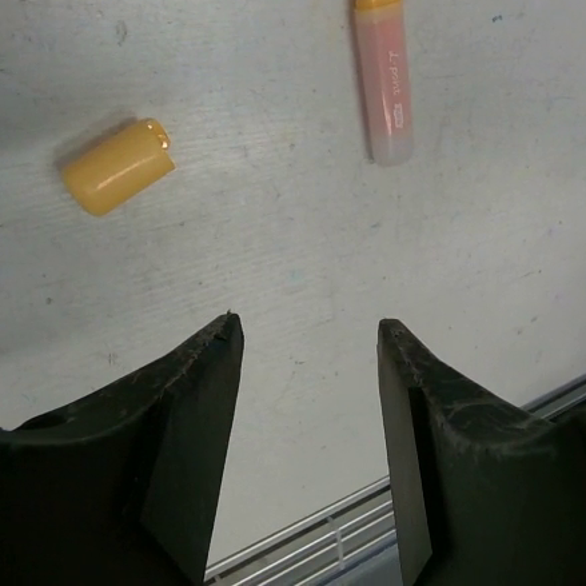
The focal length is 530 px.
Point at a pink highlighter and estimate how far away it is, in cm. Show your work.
Position in the image: (379, 19)
Edges: (360, 57), (406, 53)
Size in the image = √((406 − 360)² + (57 − 53)²) = 46 px
Actual size ≈ 2.2 cm
Distance from the camera = focal length × actual size / size in the image = 530 × 2.2 / 46 = 25.3 cm
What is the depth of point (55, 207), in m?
0.217
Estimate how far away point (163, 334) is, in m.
0.270
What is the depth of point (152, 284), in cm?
25.4
